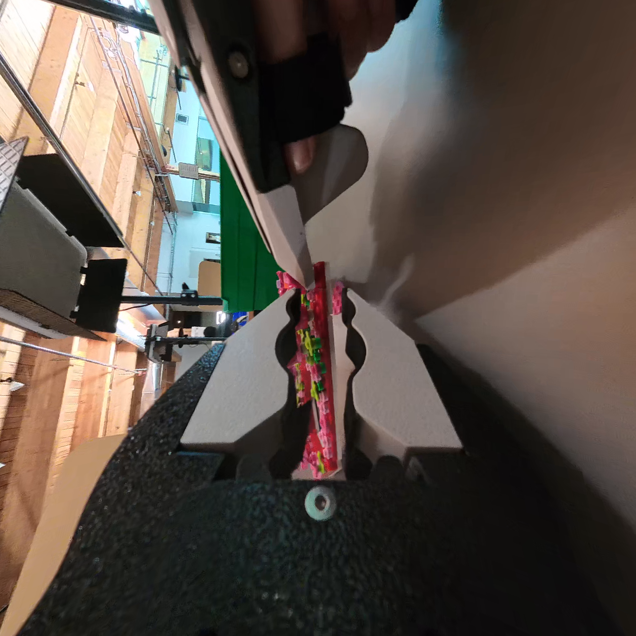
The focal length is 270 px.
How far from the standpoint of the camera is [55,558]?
404 millimetres

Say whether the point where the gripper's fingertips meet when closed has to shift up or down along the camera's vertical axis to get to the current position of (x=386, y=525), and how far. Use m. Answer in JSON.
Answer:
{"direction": "down", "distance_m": 0.052}

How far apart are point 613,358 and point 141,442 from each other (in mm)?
108

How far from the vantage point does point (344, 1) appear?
0.09 meters

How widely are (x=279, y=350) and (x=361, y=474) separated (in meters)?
0.11

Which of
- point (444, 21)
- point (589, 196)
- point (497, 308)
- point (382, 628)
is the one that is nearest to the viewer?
point (382, 628)

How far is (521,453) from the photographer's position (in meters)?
0.06

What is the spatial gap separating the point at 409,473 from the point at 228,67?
0.12 metres

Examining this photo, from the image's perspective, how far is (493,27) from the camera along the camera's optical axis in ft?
0.29

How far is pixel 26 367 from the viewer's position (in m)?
3.44

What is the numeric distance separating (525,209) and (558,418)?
58 millimetres

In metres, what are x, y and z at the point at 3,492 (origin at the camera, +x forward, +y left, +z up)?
(3.173, 3.741, -2.078)

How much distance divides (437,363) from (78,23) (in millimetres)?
6548

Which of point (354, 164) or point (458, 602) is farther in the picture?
point (354, 164)

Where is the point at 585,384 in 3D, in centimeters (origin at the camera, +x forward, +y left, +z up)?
(6.2, -6.2, -1.5)

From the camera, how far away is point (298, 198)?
12.2cm

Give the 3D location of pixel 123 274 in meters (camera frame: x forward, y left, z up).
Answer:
(0.596, 0.436, 0.098)

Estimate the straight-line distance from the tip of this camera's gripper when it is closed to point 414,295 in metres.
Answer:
0.05

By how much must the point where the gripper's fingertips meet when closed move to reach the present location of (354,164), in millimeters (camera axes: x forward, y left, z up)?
(-27, -17, 57)

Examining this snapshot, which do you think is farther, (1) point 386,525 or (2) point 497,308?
(2) point 497,308

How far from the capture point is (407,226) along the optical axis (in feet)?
0.43

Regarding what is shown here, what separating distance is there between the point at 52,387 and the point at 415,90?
5129mm

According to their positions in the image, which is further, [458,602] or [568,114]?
[568,114]

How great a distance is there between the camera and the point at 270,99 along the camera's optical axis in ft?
0.30

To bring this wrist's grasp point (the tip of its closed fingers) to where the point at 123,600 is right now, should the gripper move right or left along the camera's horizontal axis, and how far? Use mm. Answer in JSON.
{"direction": "left", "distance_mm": 29}

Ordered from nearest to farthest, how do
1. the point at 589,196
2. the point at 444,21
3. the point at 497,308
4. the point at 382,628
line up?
1. the point at 382,628
2. the point at 589,196
3. the point at 497,308
4. the point at 444,21

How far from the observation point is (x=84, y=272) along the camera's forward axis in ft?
1.88
